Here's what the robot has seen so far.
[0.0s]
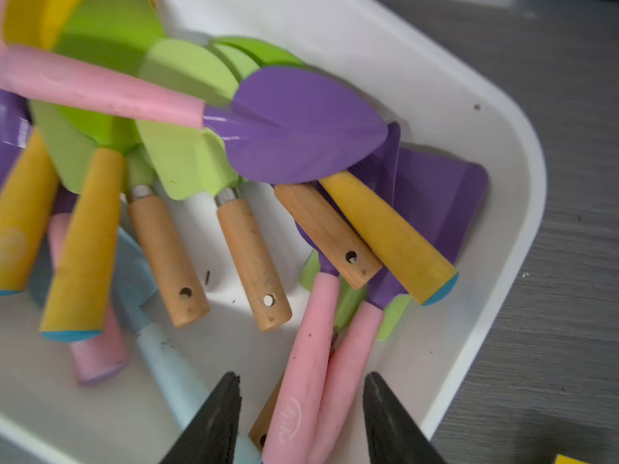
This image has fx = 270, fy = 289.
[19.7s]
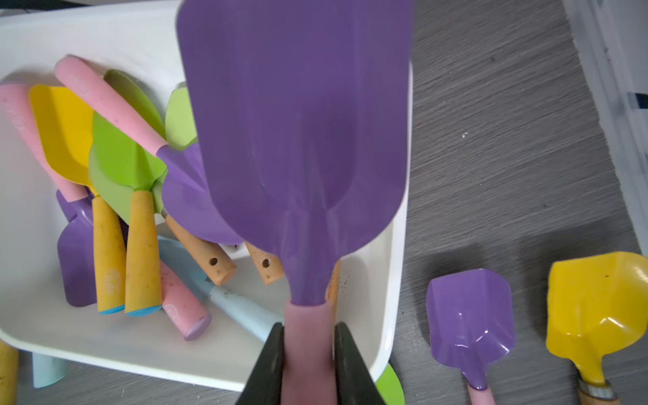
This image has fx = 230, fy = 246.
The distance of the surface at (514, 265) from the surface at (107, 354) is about 35.1 cm.
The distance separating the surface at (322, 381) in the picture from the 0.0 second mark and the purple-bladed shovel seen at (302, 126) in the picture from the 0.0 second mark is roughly 13.6 cm.
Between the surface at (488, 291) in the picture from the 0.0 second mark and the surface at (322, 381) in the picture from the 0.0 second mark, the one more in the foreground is the surface at (488, 291) in the picture from the 0.0 second mark.
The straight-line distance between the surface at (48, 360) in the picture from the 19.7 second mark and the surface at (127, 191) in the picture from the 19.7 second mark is 21.1 cm.
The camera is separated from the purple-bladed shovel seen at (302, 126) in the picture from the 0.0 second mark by 15.2 cm.
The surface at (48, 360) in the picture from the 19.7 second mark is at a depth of 25.2 cm.
